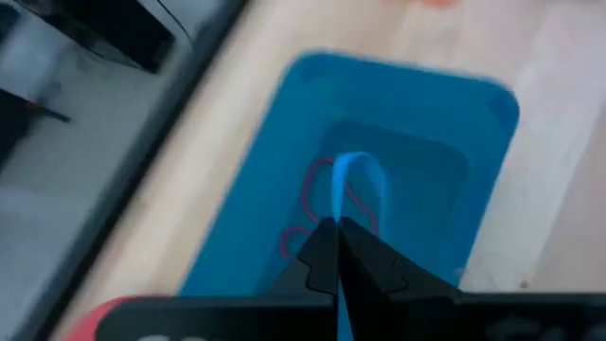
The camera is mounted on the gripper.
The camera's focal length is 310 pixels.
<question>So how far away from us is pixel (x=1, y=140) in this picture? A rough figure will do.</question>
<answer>about 1.81 meters</answer>
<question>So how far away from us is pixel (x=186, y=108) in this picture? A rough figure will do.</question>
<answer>about 0.30 meters</answer>
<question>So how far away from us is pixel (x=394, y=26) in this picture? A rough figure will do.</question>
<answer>about 0.24 meters</answer>
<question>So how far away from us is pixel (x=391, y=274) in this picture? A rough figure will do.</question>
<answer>about 0.07 meters</answer>
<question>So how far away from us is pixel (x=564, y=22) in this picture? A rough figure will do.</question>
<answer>about 0.20 meters</answer>
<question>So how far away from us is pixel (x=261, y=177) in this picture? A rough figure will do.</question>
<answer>about 0.20 meters</answer>
